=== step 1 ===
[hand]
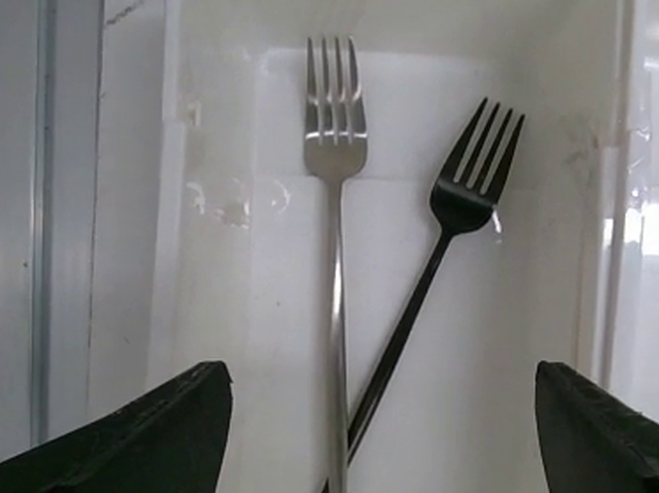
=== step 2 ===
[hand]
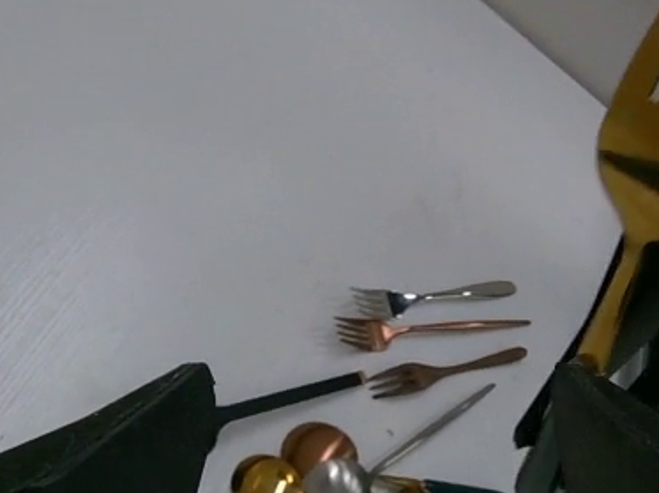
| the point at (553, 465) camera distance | 18.2 centimeters. |
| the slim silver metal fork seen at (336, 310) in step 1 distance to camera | 29.6 centimeters. |
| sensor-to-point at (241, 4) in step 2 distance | 64.2 centimeters. |
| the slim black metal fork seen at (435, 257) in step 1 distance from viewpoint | 29.0 centimeters. |
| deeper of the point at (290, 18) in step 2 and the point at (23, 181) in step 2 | The point at (290, 18) in step 2. |
